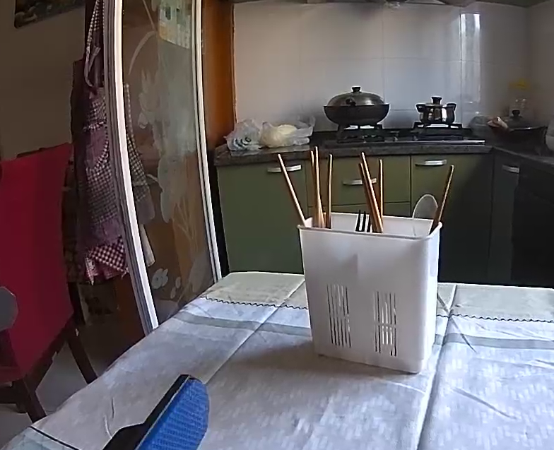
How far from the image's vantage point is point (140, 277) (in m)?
1.13

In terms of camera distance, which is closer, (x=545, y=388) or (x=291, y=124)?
(x=545, y=388)

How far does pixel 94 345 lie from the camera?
203.4 centimetres

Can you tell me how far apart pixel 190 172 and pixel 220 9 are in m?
1.05

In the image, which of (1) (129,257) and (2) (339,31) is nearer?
(1) (129,257)

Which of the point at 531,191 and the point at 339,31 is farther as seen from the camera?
the point at 339,31

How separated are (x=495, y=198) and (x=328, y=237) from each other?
1677 millimetres

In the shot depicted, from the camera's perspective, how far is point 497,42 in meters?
2.17

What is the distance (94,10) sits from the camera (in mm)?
1282

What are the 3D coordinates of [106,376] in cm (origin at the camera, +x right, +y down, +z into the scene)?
(-22.4, 18.1, 49.8)

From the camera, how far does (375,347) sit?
45.1cm

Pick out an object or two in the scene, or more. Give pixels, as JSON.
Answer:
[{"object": "dark fork", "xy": [361, 220]}]

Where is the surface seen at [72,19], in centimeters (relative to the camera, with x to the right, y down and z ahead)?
(-141.2, -133.3, 241.0)

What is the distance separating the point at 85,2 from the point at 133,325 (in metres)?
1.22

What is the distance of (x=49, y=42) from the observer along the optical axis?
2.46 m

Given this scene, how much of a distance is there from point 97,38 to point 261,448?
1376 millimetres

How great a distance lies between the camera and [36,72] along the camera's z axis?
2522 mm

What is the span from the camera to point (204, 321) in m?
0.62
